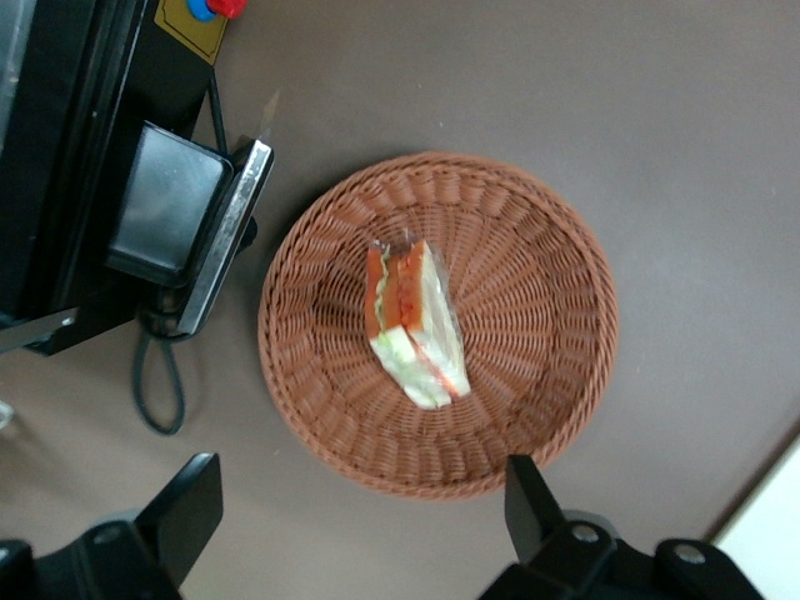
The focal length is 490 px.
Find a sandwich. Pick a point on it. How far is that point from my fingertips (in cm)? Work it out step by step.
Where the fingertips would meet: pixel (367, 462), depth ~ 16.3 cm
Sandwich: pixel (413, 324), depth ~ 31.5 cm
Ahead = object depth - fingertip depth = 31.5 - 16.3 = 15.2 cm
Right of the fingertips ~ 1.8 cm
Down from the fingertips ~ -4.1 cm
Total distance = sqrt(ahead**2 + right**2 + down**2) = sqrt(15.2**2 + 1.8**2 + (-4.1)**2) = 15.8 cm
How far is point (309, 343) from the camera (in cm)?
43.6
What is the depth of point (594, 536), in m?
0.101
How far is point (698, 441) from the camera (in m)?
0.476
